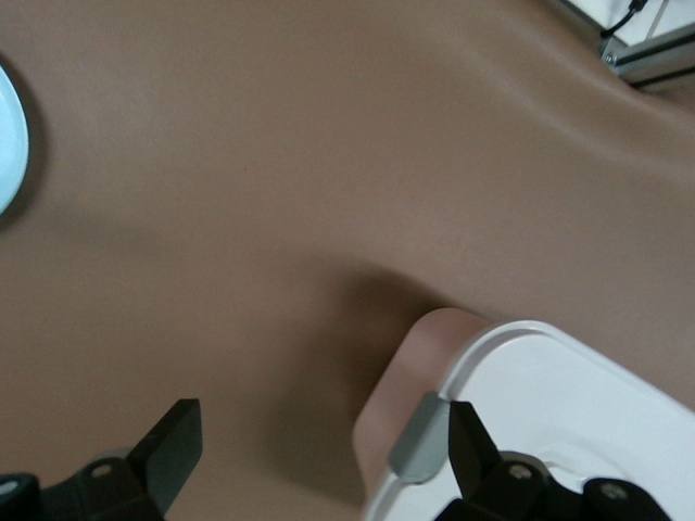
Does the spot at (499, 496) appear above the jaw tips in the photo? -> no
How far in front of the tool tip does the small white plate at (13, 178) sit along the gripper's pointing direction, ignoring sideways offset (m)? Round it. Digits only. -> 0.18
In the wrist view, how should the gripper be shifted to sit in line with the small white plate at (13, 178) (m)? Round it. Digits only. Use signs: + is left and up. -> (+0.26, +0.12)
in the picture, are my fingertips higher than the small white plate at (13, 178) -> no
